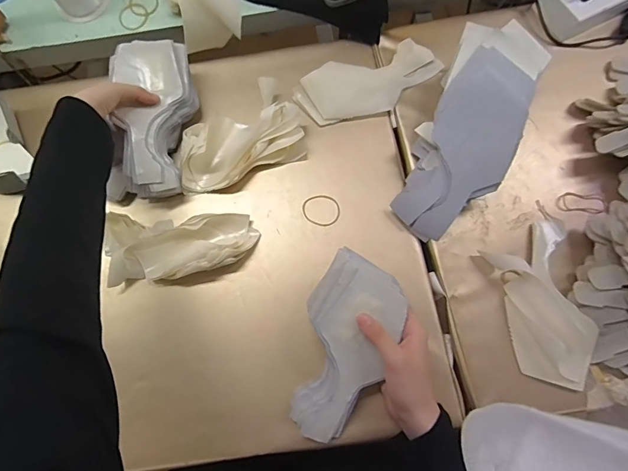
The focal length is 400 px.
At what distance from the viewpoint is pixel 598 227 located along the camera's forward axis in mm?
479

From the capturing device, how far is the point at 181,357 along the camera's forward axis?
0.461 m

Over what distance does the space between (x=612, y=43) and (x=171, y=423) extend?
75.0cm

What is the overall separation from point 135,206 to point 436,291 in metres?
0.397

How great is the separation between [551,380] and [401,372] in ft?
0.595

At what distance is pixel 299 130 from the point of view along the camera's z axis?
0.519 meters

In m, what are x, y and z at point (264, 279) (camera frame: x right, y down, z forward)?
(-0.061, 0.053, 0.487)

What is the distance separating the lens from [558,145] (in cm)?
54.2

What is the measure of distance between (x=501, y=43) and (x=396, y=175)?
0.188m

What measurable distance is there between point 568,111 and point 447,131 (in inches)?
7.85

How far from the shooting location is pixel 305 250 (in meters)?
0.499

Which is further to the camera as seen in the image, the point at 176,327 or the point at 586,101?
the point at 586,101

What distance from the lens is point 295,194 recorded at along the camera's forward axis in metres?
0.520

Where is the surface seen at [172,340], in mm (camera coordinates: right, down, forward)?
(-170, 126, 465)

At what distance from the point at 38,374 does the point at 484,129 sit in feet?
1.594

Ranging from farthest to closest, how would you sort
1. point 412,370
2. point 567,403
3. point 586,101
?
point 586,101, point 567,403, point 412,370

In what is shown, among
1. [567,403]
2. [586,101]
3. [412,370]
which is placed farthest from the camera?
[586,101]

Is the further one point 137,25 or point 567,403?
point 137,25

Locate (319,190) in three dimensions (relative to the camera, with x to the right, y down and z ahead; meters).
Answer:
(0.007, -0.058, 0.523)

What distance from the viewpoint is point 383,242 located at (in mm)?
506

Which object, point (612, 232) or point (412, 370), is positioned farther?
point (612, 232)

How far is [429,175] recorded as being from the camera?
0.486 meters

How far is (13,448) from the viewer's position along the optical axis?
0.212 m
